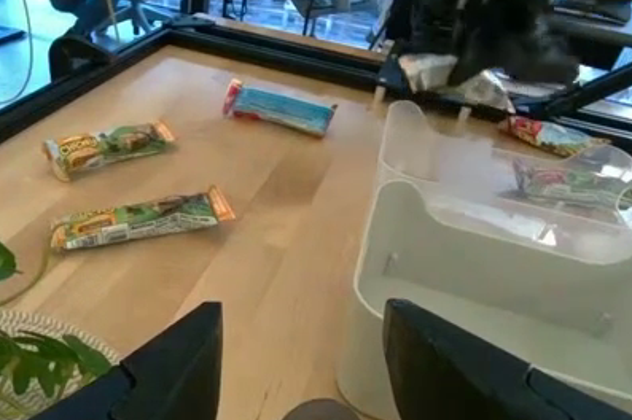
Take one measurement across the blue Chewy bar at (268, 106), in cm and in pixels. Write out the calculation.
Real size ~ 11.6 cm
Opposite edges: (227, 96), (329, 122)
Size in pixels = sqrt((329 - 227)**2 + (122 - 96)**2) = 105 px
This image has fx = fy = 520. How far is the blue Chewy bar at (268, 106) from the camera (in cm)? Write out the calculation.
Distance = focal length * real size / size in pixels = 520 * 11.6 / 105 = 57.4 cm
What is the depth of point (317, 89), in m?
0.670
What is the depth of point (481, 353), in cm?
7.7
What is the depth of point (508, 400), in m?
0.063
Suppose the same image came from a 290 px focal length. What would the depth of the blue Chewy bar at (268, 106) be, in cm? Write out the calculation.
Distance = focal length * real size / size in pixels = 290 * 11.6 / 105 = 32.0 cm
